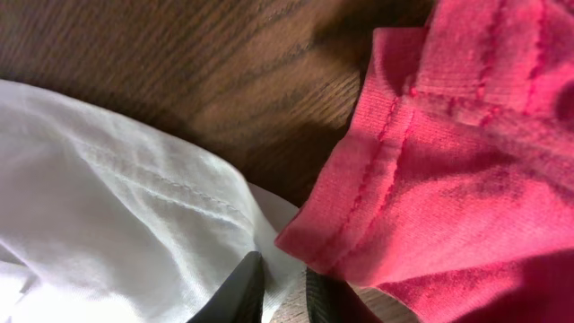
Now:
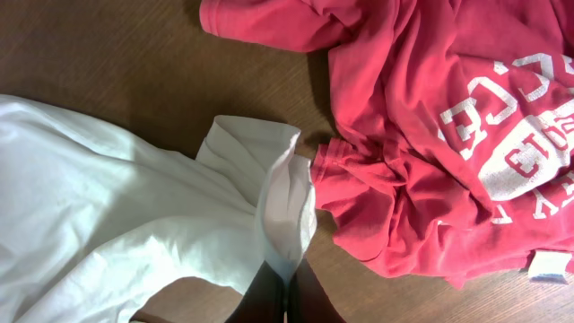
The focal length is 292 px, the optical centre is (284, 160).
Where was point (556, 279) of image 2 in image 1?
out of view
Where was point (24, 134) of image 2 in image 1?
out of view
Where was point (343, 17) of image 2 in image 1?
out of view
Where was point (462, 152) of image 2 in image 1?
out of view
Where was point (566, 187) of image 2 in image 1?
out of view
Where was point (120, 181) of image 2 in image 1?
out of view
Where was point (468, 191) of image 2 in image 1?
out of view
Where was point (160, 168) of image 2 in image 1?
out of view
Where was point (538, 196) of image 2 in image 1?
out of view
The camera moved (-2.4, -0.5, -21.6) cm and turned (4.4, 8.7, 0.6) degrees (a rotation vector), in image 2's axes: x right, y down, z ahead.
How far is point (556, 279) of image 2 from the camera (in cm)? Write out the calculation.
Match in image 1: out of view, so can't triangulate
Depth ≈ 29.7 cm
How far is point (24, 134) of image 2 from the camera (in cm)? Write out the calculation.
Match in image 1: out of view, so can't triangulate
Depth ≈ 31.3 cm
